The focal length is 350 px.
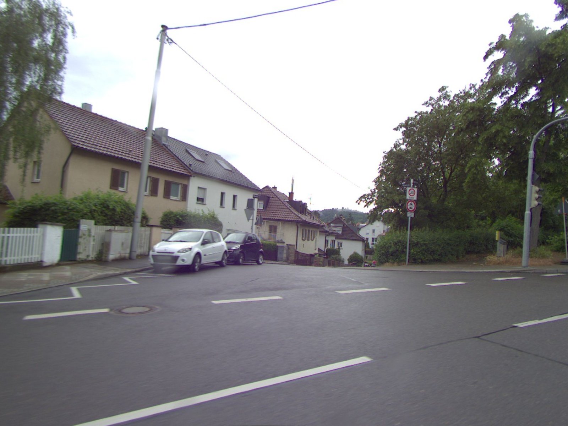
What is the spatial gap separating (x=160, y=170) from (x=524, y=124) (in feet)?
61.5

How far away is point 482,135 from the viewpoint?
1674cm

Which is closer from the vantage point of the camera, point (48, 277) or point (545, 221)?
point (48, 277)

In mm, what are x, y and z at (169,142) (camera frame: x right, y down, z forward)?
(-8317, -4902, 24954)

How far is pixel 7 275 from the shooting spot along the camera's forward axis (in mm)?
8500

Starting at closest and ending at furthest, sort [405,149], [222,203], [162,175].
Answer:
1. [162,175]
2. [405,149]
3. [222,203]

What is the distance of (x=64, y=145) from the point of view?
52.5ft

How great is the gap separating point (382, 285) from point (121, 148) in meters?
15.8

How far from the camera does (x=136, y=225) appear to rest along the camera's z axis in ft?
45.4

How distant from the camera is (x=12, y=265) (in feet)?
30.0

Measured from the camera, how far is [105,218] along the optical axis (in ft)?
42.9

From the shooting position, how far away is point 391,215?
79.0 feet

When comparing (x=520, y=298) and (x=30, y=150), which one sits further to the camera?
(x=30, y=150)

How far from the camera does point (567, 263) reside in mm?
15345

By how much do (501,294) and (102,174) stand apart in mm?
17347

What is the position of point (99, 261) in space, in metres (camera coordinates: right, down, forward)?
(-6.71, 1.68, 12.29)

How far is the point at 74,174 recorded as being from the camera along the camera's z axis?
16127 millimetres

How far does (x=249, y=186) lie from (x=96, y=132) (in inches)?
496

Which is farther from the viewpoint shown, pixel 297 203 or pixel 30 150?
pixel 297 203

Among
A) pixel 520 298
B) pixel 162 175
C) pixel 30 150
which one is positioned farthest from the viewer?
pixel 162 175

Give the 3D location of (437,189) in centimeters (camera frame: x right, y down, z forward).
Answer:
(1053, -154, 2470)

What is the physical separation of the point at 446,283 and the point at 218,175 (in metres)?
19.0

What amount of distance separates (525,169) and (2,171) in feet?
63.0
